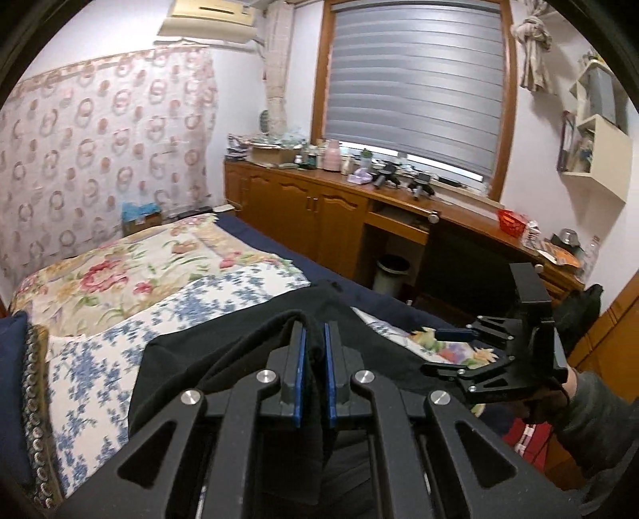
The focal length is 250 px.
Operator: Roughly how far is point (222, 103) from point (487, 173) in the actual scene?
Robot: About 218.1 cm apart.
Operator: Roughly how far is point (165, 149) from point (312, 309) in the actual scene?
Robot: About 196.1 cm apart.
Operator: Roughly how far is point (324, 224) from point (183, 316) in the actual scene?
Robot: About 127.9 cm apart.
